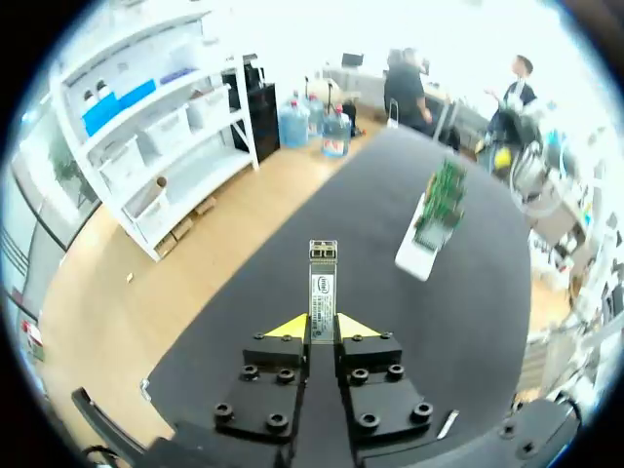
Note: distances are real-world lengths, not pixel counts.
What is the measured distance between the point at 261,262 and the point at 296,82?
2.595m

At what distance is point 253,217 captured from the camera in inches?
54.39

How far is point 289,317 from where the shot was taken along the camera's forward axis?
0.317m

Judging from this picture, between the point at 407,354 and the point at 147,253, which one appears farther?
the point at 147,253

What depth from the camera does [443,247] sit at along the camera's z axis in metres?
0.414

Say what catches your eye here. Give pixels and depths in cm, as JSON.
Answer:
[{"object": "holder", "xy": [418, 255], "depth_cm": 39.5}, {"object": "module", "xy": [322, 283], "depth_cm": 11.6}]

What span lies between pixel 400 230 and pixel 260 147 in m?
1.639

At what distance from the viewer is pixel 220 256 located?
118.8 centimetres

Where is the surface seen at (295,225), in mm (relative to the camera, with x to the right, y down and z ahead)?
(-54, -27, 425)

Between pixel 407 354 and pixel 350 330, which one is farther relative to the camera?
pixel 407 354

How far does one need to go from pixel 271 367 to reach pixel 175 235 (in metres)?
1.525

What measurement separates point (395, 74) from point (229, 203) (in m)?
1.937

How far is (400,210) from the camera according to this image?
47.0 centimetres

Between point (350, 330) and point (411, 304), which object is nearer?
point (350, 330)

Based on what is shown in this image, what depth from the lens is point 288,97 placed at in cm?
208.3

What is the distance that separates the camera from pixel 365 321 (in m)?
0.319

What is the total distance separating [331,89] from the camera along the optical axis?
1.702m

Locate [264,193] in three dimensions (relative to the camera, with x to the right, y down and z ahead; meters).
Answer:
(-0.444, -0.350, 1.530)
